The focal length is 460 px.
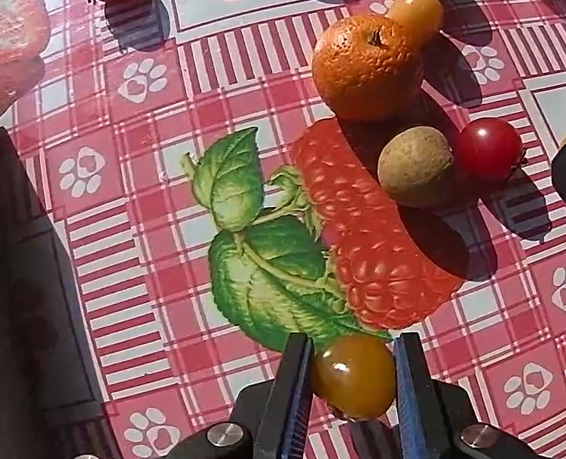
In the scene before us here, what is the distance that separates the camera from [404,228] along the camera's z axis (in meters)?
0.151

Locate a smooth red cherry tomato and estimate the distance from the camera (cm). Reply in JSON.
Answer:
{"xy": [487, 148], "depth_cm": 13.8}

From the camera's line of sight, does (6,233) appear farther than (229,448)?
Yes

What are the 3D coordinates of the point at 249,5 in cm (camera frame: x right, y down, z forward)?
(-1.6, -8.7, 16.8)

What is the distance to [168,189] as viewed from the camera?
15.5 centimetres

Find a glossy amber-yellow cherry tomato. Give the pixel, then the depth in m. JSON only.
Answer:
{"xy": [354, 376], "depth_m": 0.107}

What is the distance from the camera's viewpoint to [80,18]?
0.557ft

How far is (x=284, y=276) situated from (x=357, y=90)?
6.2cm

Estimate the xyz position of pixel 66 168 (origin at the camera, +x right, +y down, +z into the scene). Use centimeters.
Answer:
(-8.0, -2.2, 15.8)

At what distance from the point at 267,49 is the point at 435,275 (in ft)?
0.334

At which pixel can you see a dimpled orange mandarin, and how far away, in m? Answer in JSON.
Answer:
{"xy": [367, 68], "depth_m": 0.131}

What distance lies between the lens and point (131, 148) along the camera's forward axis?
0.158 meters

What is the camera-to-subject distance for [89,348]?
146 mm

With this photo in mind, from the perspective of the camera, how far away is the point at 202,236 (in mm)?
152

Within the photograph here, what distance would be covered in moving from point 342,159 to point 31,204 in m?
0.116

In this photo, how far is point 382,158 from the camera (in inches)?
5.53

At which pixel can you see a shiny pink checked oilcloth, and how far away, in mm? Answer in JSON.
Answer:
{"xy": [501, 316], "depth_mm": 144}

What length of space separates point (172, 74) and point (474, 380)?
0.501 ft

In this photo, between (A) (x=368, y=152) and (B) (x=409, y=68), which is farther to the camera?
(A) (x=368, y=152)

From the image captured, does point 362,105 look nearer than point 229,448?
No

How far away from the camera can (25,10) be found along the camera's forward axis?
0.172 metres
